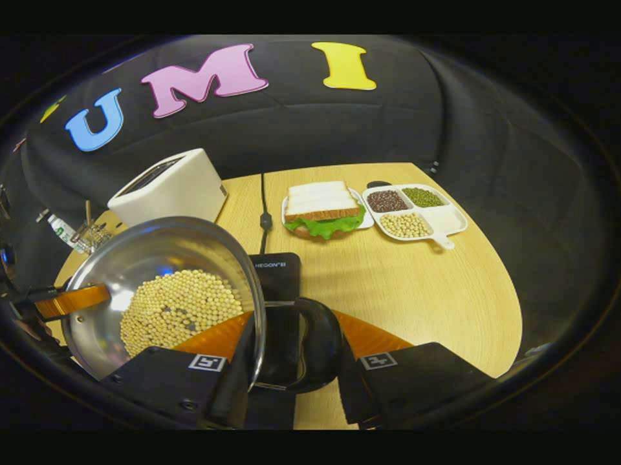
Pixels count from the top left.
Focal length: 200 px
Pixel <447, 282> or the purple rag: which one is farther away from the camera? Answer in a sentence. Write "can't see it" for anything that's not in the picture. can't see it
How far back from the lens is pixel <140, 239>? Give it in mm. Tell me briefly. Looks like 167 millimetres.
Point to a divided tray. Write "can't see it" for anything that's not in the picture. <444, 219>
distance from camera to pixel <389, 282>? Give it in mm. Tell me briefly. Approximately 198 millimetres.
